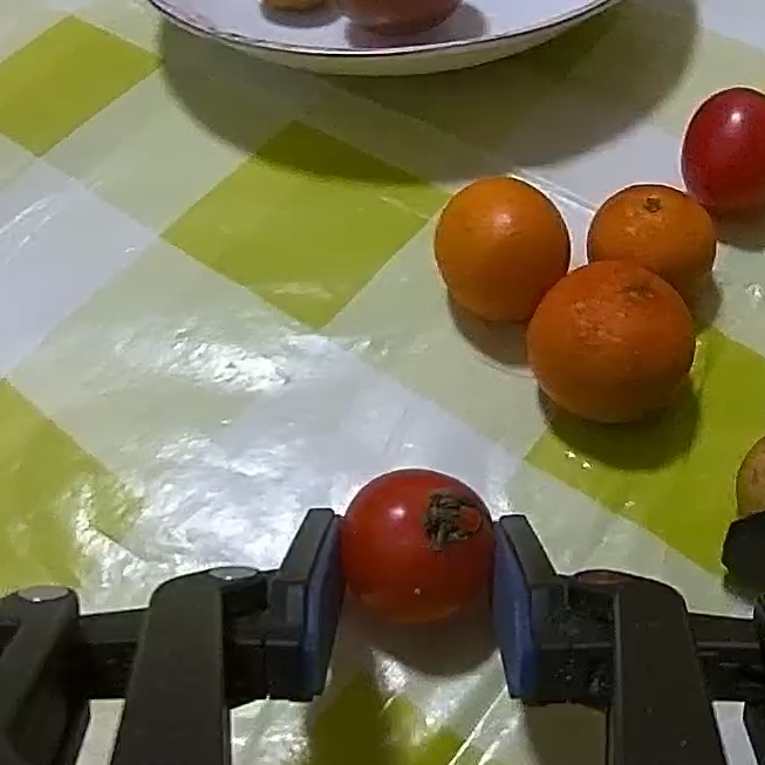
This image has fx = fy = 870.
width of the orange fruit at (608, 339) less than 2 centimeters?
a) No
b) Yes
a)

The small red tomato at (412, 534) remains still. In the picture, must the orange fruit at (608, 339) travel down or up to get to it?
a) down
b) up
a)

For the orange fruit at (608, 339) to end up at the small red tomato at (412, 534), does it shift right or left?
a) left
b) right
a)

